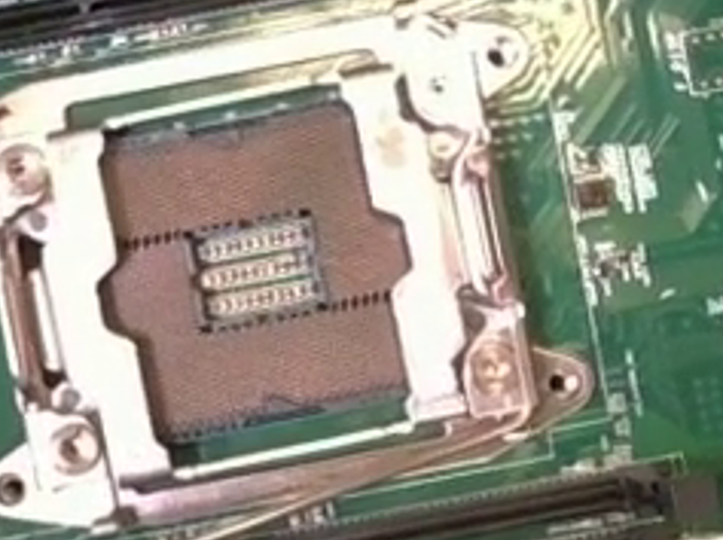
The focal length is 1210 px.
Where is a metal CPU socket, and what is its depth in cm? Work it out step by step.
Pixel: (257, 273)
Opposite edges: (5, 320), (500, 226)
Span in pixels = √((500 − 5)² + (320 − 226)²) = 504 px
Actual span ≈ 8.3 cm
Depth = focal length × actual span / span in pixels = 1210 × 8.3 / 504 = 19.9 cm
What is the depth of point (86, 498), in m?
0.202
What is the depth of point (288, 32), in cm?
20.2
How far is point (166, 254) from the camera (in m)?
0.201
